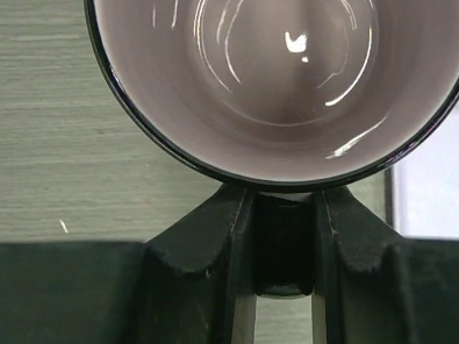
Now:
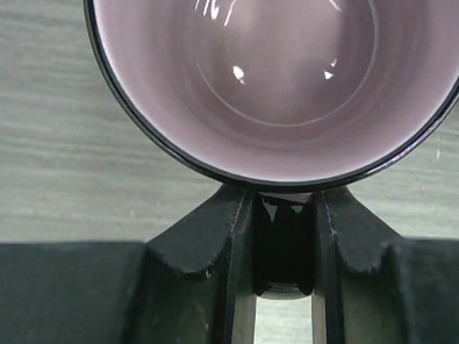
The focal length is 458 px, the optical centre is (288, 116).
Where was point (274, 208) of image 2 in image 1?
moved
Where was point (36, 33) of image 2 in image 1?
out of view
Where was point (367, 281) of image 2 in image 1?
on the gripper
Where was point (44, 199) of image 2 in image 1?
out of view
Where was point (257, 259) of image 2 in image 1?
on the gripper
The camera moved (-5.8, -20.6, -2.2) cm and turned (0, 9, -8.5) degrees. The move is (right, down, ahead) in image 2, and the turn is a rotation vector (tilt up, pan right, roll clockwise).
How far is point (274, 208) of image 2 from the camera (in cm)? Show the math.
Same point in image 1: it moved, so can't triangulate
Estimated depth ≈ 11.4 cm
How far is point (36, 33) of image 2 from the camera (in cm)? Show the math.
Same point in image 1: out of view, so can't triangulate
Estimated depth ≈ 24.4 cm
